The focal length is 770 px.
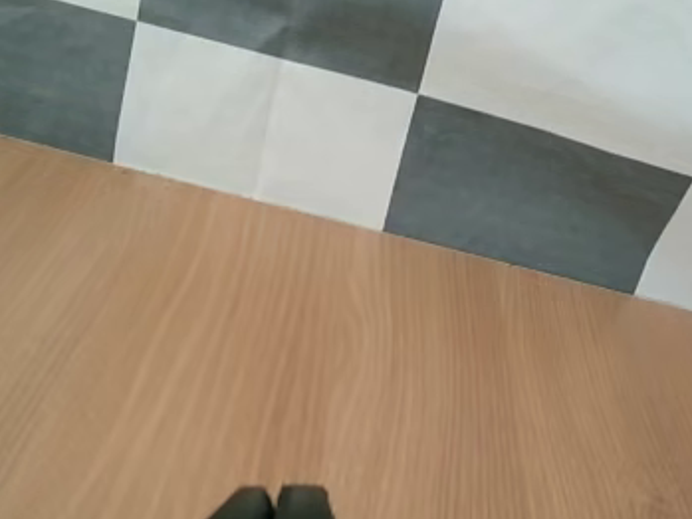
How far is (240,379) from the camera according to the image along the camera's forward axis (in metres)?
0.319

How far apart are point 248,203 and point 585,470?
23.2 centimetres

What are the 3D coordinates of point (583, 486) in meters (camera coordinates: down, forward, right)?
(0.095, 0.314, 0.100)

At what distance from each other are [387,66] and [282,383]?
0.190m

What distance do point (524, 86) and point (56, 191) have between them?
0.250m

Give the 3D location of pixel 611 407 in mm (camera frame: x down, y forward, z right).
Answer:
(71, 362, 128)

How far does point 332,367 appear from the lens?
1.112 feet

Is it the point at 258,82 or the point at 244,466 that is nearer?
the point at 244,466

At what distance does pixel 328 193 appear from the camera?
44.5 cm

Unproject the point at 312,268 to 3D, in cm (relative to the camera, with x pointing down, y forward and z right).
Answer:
(0.5, 39.9, -1.7)

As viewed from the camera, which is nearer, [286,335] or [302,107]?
[286,335]

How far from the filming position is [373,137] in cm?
43.4

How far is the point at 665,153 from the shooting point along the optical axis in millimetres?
411

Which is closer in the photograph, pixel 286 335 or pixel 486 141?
pixel 286 335

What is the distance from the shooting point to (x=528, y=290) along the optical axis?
43.3cm

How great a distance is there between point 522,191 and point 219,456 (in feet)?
0.785

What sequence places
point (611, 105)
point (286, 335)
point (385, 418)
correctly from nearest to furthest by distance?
point (385, 418) < point (286, 335) < point (611, 105)

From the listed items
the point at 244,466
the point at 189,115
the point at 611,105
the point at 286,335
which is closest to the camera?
the point at 244,466

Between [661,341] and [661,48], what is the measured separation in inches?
6.14

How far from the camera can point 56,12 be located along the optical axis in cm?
41.9

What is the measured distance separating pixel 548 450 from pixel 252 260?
0.172m

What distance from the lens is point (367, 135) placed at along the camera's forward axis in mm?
434

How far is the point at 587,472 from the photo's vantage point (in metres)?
0.321
